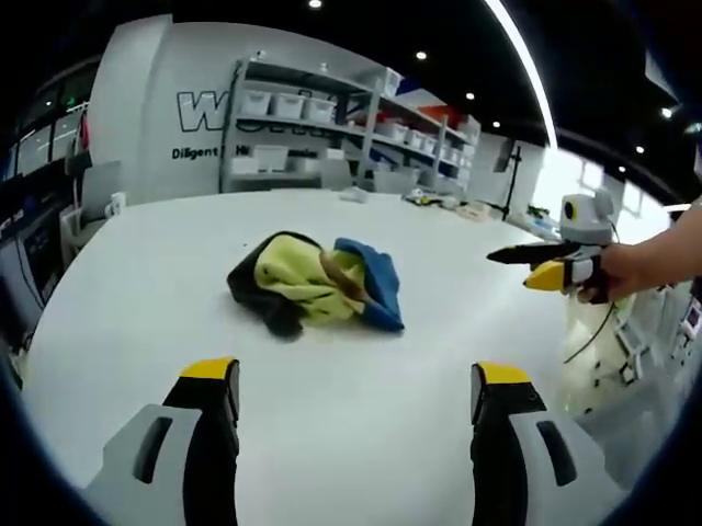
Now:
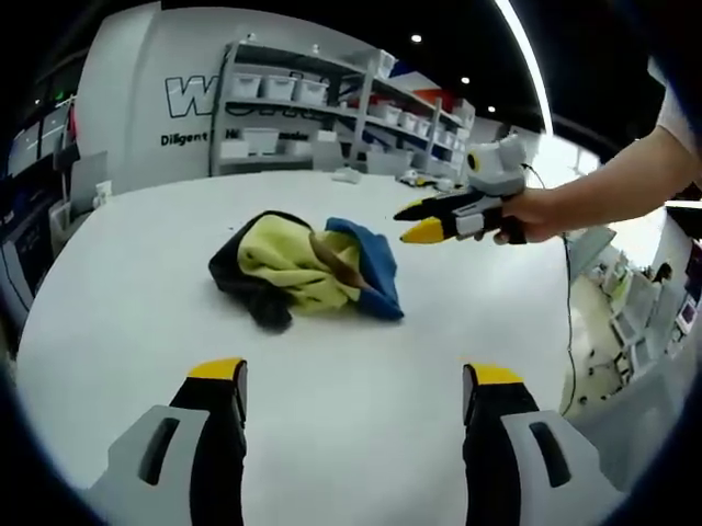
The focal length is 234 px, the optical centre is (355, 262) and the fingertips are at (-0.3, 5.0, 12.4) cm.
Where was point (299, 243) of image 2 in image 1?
[311, 262]
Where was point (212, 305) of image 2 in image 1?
[228, 315]
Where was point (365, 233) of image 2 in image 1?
[370, 253]
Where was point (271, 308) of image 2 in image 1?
[284, 319]
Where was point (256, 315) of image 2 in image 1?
[270, 325]
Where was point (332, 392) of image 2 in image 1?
[338, 394]
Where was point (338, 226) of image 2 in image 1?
[346, 246]
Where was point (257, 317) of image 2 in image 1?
[271, 327]
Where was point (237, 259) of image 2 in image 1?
[254, 274]
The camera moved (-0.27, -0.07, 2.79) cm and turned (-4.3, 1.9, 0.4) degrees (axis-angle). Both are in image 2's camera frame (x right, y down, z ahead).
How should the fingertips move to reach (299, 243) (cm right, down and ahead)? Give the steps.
In image 1: (311, 262)
Lens distortion: small
With the camera's turn undone = (311, 262) rotated by (4.3, -1.9, -0.4) degrees = (303, 245)
Disparity in x = 303 − 299 = 4 px, too small to triangulate
Estimated depth ≈ 25.6 cm
Right of the camera = (x − centre x) × depth / focal length = (299 − 355) × 25.6 / 234 = -6.1 cm
Down from the camera = (y − centre y) × depth / focal length = (243 − 262) × 25.6 / 234 = -2.1 cm
From the fingertips = (right, down, depth) − fingertips = (-6.1, -2.1, 25.6) − (-0.3, 5.0, 12.4) = (-5.8, -7.1, 13.2) cm
Between the fingers? no
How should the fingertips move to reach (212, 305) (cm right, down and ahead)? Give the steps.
In image 1: (228, 315)
Lens distortion: too large to triangulate
Estimated depth ≈ 23.6 cm
Right of the camera ≈ -17.0 cm
Down from the camera ≈ 5.0 cm
From the fingertips = (right, down, depth) − fingertips = (-17.0, 5.0, 23.6) − (-0.3, 5.0, 12.4) = (-16.7, 0.0, 11.2) cm
Between the fingers? no
